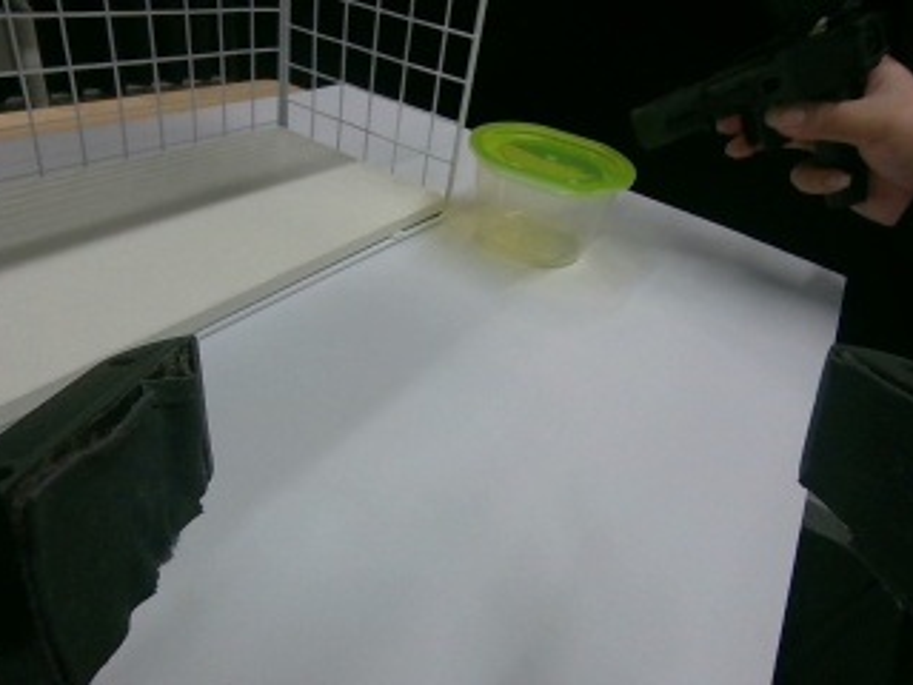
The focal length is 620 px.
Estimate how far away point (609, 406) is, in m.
0.289
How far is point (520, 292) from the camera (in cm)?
36.1
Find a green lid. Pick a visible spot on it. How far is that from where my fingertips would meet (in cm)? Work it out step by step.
Where the fingertips would meet: at (500, 384), depth ≈ 11.4 cm
Green lid: at (572, 164), depth ≈ 38.2 cm
Forward = object depth - fingertip depth = 38.2 - 11.4 = 26.8 cm
Right of the fingertips ≈ 6.7 cm
Down from the fingertips ≈ -11.8 cm
Distance = √(forward² + right² + down²) = √(26.8² + 6.7² + (-11.8)²) = 30.0 cm
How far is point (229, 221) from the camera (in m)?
0.338
